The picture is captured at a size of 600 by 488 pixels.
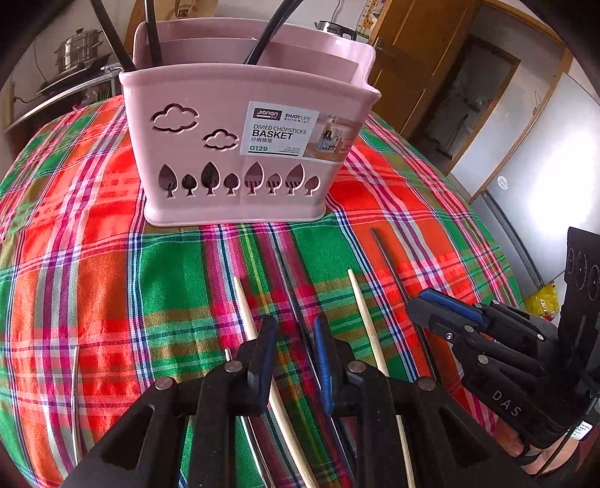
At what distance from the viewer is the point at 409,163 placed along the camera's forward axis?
0.309 m

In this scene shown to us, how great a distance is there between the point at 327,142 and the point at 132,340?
16.1 centimetres

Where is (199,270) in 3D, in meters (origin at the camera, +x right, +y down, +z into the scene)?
(-0.060, 0.005, 0.132)

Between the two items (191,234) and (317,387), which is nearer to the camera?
(317,387)

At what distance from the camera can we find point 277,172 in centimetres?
13.8

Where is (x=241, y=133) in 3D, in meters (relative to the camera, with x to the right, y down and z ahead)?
(-0.030, -0.069, 0.107)

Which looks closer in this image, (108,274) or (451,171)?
(108,274)

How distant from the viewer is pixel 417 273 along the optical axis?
180 mm

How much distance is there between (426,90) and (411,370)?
1831 millimetres

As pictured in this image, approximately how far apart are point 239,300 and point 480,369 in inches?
5.46

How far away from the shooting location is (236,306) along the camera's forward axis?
0.127 meters

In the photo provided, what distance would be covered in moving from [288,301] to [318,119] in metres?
0.107

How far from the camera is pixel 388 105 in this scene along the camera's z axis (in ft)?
3.765

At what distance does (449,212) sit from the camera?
26.4cm

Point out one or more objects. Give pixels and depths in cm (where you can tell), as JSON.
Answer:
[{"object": "thin metal chopstick", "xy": [75, 390]}, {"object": "pink divided chopstick basket", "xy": [240, 143], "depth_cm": 11.2}, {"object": "grey fridge", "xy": [544, 158]}, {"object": "steel pot", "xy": [77, 53]}, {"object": "black chopstick", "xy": [296, 308], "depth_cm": 13.7}, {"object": "wooden chopstick", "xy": [244, 304], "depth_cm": 12.8}]

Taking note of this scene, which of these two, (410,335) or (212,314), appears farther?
(410,335)

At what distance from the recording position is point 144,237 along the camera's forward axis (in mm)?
129

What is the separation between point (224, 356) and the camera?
111mm
